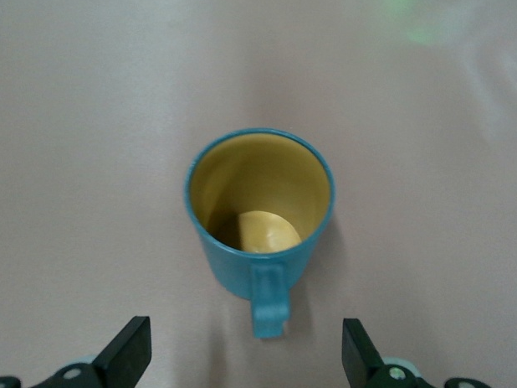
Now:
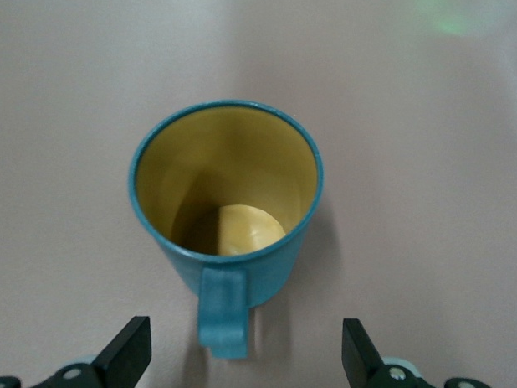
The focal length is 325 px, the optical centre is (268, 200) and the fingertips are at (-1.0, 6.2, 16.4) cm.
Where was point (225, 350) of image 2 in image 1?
[265, 329]
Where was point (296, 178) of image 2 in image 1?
[310, 189]
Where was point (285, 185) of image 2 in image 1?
[298, 194]
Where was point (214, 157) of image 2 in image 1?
[240, 173]
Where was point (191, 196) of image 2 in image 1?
[219, 204]
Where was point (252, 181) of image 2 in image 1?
[269, 191]
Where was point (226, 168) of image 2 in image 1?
[247, 181]
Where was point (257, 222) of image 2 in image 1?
[272, 225]
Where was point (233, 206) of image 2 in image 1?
[251, 212]
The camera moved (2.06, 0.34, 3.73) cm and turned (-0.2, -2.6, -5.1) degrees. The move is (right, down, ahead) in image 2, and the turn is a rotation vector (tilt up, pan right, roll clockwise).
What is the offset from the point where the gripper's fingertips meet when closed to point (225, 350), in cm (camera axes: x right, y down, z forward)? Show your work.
Same point in image 1: (265, 329)
Lens distortion: small
With the camera's turn undone = (265, 329) rotated by (0.2, 2.6, 5.1) degrees = (268, 328)
Shift in x = 268 - 225 = 43 px
Pixels from centre = 268 - 268 = 0 px
Depth = (focal length · move right - pixels from centre · move ahead) / shift = (325 · 2.06 - 0 · 3.73) / 43 = (669.5 - 0) / 43 = 669.5 / 43 = 15.6 cm
Right of the camera = (x - centre x) · depth / focal length = (225 - 268) · 15.6 / 325 = -2.1 cm
Down from the camera = (y - centre y) · depth / focal length = (350 - 200) · 15.6 / 325 = 7.2 cm
From the fingertips = (right, down, depth) - fingertips = (-2.1, 7.2, 15.6) - (-1.0, 6.2, 16.4) = (-1.1, 1.0, -0.8) cm
Is that point where the fingertips would close? yes
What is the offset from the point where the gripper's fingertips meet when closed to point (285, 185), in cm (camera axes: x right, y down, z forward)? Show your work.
Same point in image 1: (298, 194)
Lens distortion: small
With the camera's turn undone = (298, 194) rotated by (0.2, 2.6, 5.1) degrees = (313, 196)
Shift in x = 313 - 285 = 28 px
Pixels from centre = 313 - 268 = 45 px
Depth = (focal length · move right - pixels from centre · move ahead) / shift = (325 · 2.06 - 45 · 3.73) / 28 = (669.5 - 167.85) / 28 = 501.65 / 28 = 17.9 cm
Right of the camera = (x - centre x) · depth / focal length = (285 - 268) · 17.9 / 325 = 0.9 cm
Down from the camera = (y - centre y) · depth / focal length = (185 - 200) · 17.9 / 325 = -0.8 cm
From the fingertips = (right, down, depth) - fingertips = (0.9, -0.8, 17.9) - (-1.0, 6.2, 16.4) = (1.9, -7.0, 1.5) cm
Is that point where the fingertips would close? no
